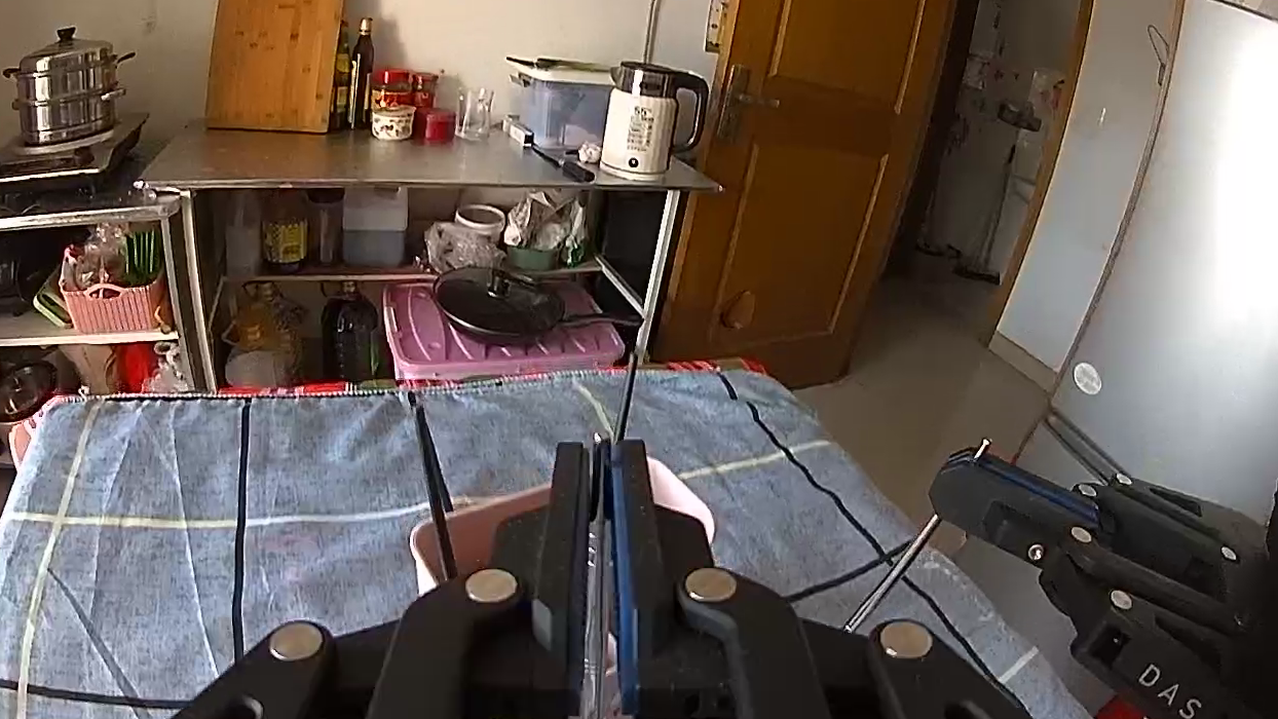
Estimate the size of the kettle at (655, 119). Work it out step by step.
Actual size ≈ 23.0 cm
Edge pixels: (647, 176), (663, 67)
Apparent size = √((663 − 647)² + (176 − 67)²) = 110 px
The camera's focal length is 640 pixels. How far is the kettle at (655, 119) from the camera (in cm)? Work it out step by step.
Distance from the camera = focal length × actual size / apparent size = 640 × 23.0 / 110 = 133.8 cm
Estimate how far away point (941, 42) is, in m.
1.567
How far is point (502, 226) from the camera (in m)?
1.575
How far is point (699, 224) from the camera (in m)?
1.533
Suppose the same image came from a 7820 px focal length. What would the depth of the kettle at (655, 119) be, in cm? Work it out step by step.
Distance from the camera = focal length × actual size / apparent size = 7820 × 23.0 / 110 = 1635.1 cm
